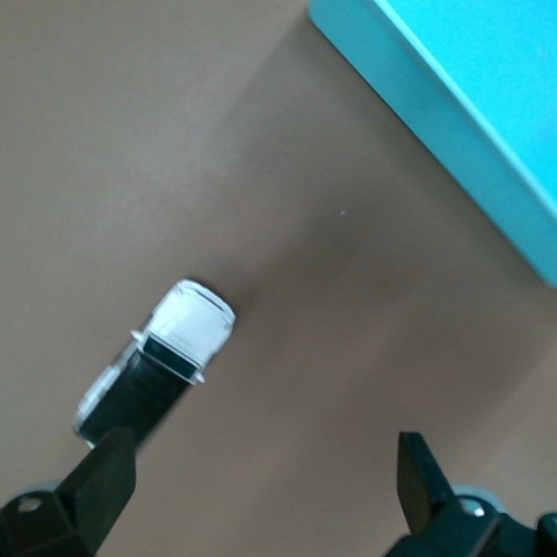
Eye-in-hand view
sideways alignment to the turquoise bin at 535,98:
Right by 0.20m.
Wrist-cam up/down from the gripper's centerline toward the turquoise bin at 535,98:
Up.
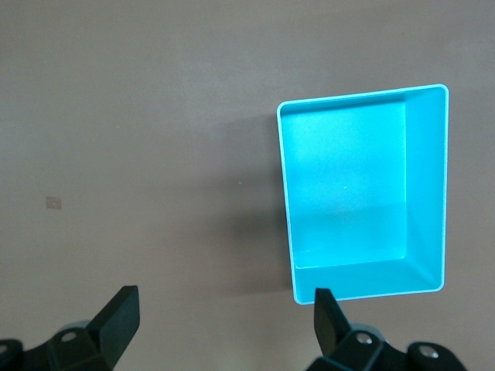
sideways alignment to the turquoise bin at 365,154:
Right by 0.22m.
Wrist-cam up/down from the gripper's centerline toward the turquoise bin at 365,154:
Up.
